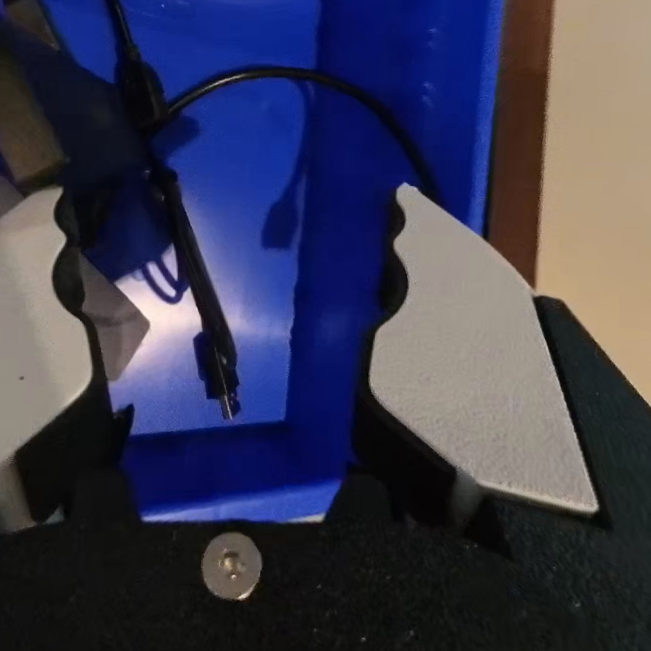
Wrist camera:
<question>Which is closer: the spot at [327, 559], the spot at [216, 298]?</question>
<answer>spot at [327, 559]</answer>
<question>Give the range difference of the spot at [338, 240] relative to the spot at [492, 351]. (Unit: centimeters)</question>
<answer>16.6</answer>
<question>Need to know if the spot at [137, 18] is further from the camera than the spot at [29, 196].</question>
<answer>Yes</answer>
